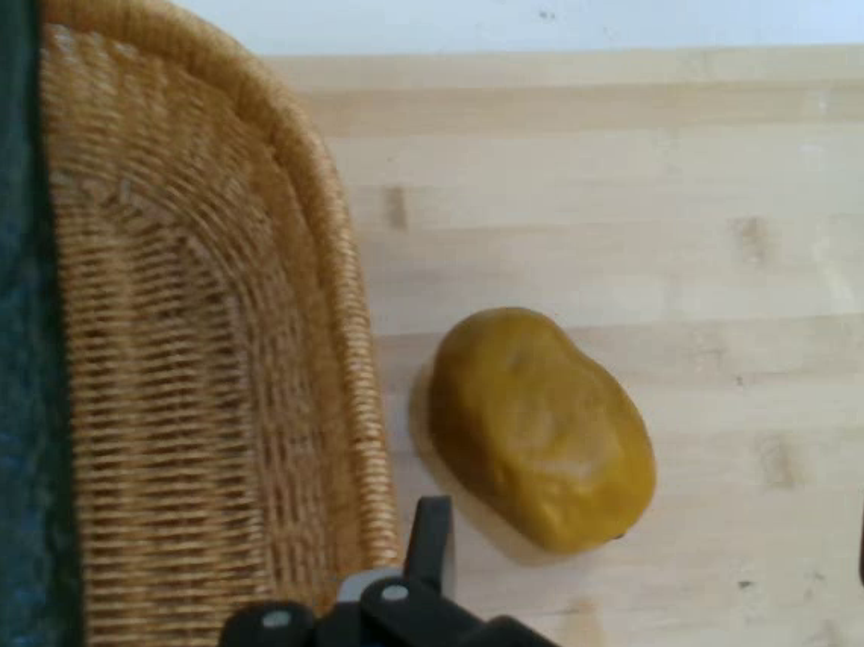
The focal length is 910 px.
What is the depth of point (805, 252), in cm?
38.8
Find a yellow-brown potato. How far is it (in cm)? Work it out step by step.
Position in the image: (537, 431)
Endpoints: (442, 342), (635, 519)
Size in pixels = √((635 - 442)² + (519 - 342)²) = 262 px
Real size ≈ 9.0 cm
Depth = focal length × real size / size in pixels = 910 × 9.0 / 262 = 31.3 cm
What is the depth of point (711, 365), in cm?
36.5
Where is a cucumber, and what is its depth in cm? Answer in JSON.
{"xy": [38, 561], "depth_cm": 27.8}
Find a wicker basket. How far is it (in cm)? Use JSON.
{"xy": [231, 458], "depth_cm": 33.3}
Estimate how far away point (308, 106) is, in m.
0.406
